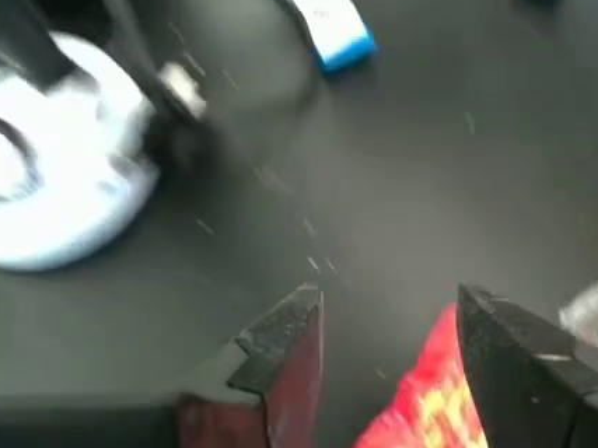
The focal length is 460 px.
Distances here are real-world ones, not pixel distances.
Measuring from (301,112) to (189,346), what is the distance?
0.137 metres

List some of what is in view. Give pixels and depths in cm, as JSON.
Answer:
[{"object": "red packet", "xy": [429, 412], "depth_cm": 18.5}]

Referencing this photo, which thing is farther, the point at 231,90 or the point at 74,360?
the point at 231,90

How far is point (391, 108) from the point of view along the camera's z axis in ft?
0.814

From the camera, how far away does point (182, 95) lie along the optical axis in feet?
0.785

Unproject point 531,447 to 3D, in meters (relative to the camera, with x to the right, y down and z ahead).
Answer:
(0.036, 0.034, 0.065)

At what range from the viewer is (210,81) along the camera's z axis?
0.916ft

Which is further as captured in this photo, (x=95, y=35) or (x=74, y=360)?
(x=95, y=35)

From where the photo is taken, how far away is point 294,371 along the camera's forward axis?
6.7 centimetres

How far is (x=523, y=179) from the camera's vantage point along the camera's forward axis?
0.715 feet

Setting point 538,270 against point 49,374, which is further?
point 49,374

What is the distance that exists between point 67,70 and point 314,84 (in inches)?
4.86

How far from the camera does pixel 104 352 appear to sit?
0.751 ft

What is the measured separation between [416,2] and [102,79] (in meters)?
0.185

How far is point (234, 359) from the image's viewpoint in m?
0.069

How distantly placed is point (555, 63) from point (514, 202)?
90 millimetres

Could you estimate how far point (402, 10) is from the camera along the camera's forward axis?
0.272 meters

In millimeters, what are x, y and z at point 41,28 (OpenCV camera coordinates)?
(-110, -84, 208)
